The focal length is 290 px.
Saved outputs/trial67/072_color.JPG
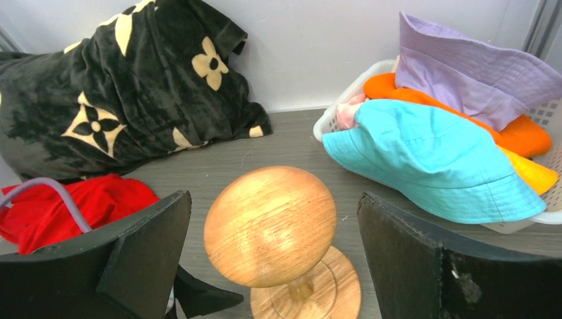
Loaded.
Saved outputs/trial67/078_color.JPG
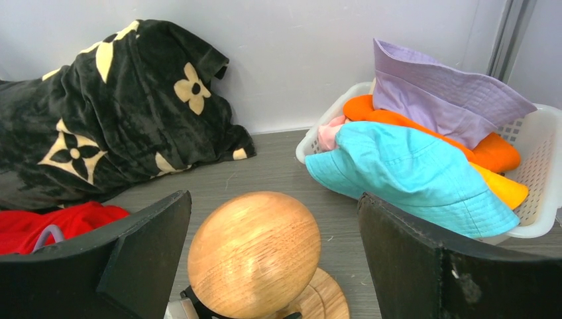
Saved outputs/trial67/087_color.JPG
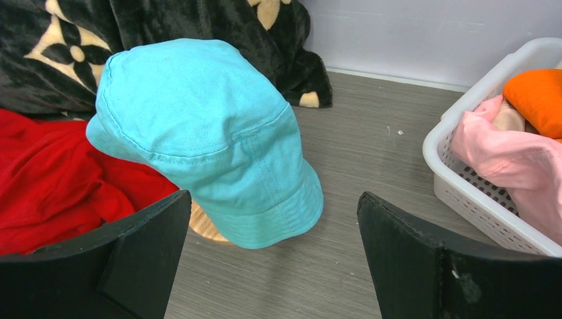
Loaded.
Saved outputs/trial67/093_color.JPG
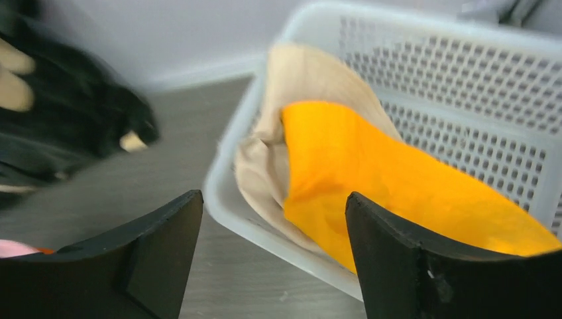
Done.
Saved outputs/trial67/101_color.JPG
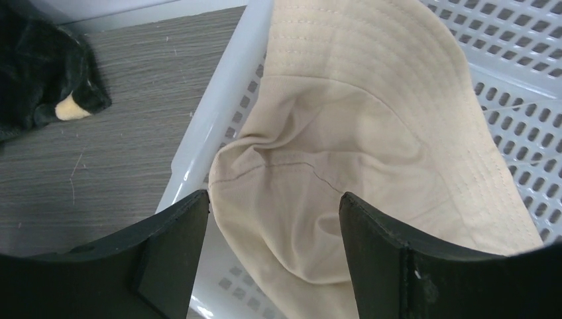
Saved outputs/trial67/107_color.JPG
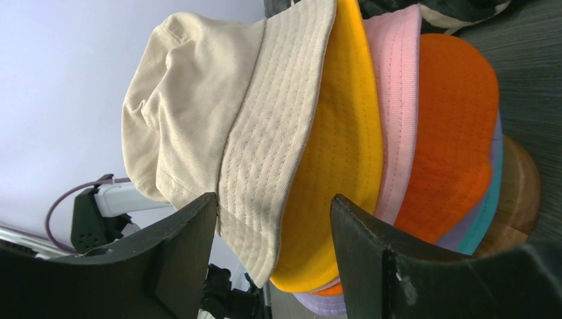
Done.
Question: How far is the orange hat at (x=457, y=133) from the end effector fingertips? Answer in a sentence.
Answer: That's about 117 millimetres.

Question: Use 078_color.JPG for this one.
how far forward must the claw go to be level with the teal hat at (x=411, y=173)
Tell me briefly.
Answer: Approximately 134 millimetres.

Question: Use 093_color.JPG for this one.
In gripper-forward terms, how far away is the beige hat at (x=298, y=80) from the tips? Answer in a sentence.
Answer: The beige hat at (x=298, y=80) is 160 millimetres ahead.

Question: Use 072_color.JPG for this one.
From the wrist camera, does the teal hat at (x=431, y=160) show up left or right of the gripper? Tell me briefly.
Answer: Confirmed: right.

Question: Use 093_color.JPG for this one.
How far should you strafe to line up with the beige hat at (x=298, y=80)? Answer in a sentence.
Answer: It's 24 millimetres right.

